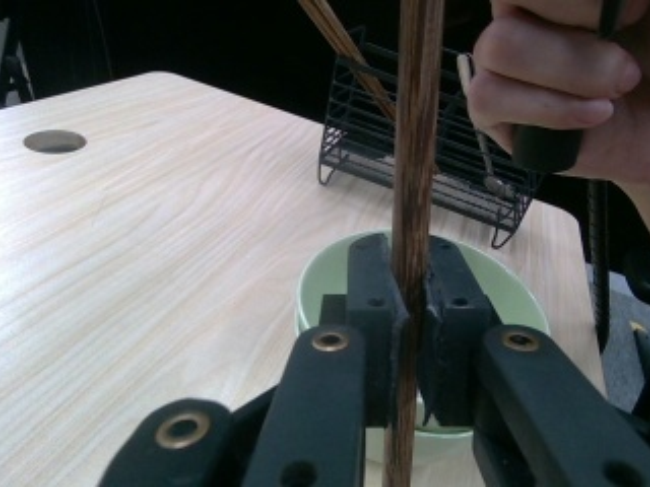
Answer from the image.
Okay, point (494, 445) versus point (84, 301): which one's closer to the camera?
Answer: That's point (494, 445).
Checking: how far is point (317, 76) from my camera right now?
Answer: Roughly 112.3 centimetres.
What is the depth value of point (407, 455)?
Answer: 9.2 centimetres, roughly.
